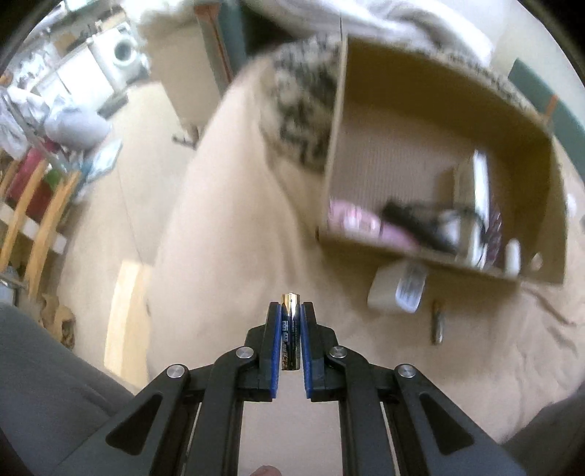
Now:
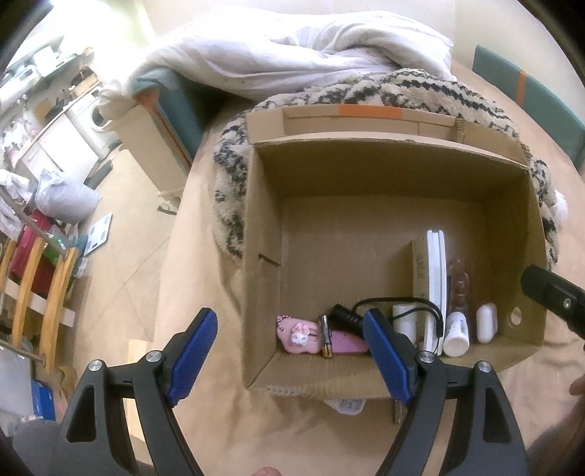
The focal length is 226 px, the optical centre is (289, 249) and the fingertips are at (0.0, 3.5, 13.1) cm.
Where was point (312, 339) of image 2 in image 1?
[365, 227]
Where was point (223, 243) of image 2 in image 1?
[277, 132]
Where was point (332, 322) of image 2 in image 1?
[385, 216]
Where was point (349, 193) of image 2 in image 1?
[406, 114]
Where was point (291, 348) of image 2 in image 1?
[343, 228]
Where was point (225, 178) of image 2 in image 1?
[289, 77]
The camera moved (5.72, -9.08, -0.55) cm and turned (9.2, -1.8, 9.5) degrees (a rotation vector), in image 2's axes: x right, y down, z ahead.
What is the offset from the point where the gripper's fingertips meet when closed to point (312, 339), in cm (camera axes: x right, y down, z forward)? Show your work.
Same point in image 1: (365, 227)
Lens distortion: too large to triangulate
Depth by eye ≈ 21.8 cm
Right of the camera ≈ 2.3 cm
Down from the camera ≈ 9.3 cm
Offset = (right, down, depth) - fingertips = (2.3, 9.3, 21.8) - (0.0, 3.5, 13.1) = (2.3, 5.8, 8.7) cm
Between the fingers? no
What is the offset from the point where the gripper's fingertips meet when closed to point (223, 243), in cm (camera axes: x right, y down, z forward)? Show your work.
Same point in image 1: (277, 132)
Lens distortion: too large to triangulate
Depth by eye ≈ 27.2 cm
Right of the camera ≈ -8.2 cm
Down from the camera ≈ -0.7 cm
Offset = (right, down, depth) - fingertips = (-8.2, -0.7, 27.2) - (0.0, 3.5, 13.1) = (-8.2, -4.2, 14.1) cm
Between the fingers? no
